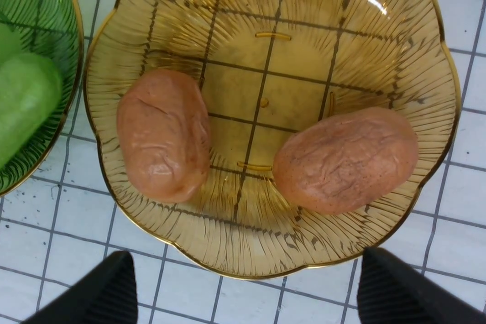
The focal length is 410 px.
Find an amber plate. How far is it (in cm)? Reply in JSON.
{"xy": [295, 62], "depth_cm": 32.1}
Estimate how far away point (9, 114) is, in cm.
30.0
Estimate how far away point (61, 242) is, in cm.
34.6
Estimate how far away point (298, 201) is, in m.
0.28
